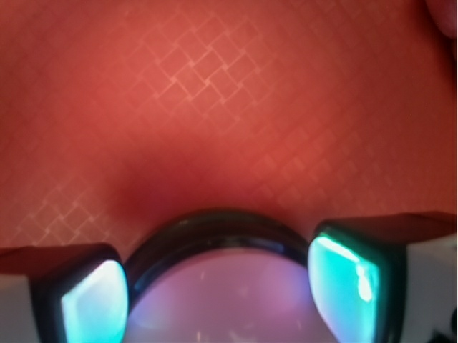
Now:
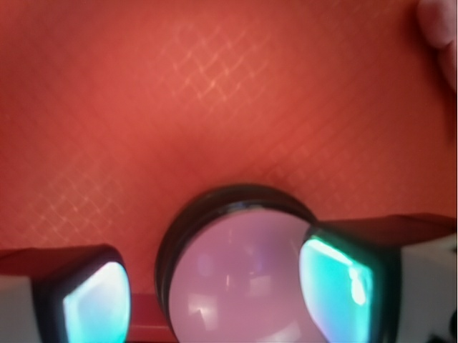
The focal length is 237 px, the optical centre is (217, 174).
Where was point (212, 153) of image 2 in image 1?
[179, 169]
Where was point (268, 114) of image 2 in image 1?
[250, 118]
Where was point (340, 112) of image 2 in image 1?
[342, 114]
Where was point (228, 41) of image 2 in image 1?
[194, 26]
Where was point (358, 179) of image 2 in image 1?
[367, 198]
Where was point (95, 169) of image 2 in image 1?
[29, 193]
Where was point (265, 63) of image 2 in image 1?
[243, 52]
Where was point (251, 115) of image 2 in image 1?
[228, 120]
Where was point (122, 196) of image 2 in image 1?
[65, 227]
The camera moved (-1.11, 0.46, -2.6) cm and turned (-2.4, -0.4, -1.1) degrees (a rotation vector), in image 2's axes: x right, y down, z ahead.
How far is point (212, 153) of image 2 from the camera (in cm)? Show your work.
Same point in image 1: (179, 169)
Lens distortion: small
With the camera's turn undone = (179, 169) rotated by (2.4, 0.4, 1.1) degrees = (181, 158)
Parallax in x = 181 − 212 = -31 px
Pixels from centre = 181 − 217 = -36 px
Depth = (focal length × move right − pixels from centre × move ahead) ÷ parallax = (237 × (-1.11) − (-36) × (-2.6)) ÷ (-31) = (-263.07 − 93.6) ÷ (-31) = -356.67 ÷ (-31) = 11.5 cm
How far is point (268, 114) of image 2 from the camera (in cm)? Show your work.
Same point in image 1: (250, 118)
Lens distortion: small
With the camera's turn undone = (250, 118) rotated by (2.4, 0.4, 1.1) degrees = (253, 108)
Parallax in x = 253 − 268 = -15 px
Pixels from centre = 253 − 217 = 36 px
Depth = (focal length × move right − pixels from centre × move ahead) ÷ parallax = (237 × (-1.11) − 36 × (-2.6)) ÷ (-15) = (-263.07 − (-93.6)) ÷ (-15) = -169.47 ÷ (-15) = 11.3 cm
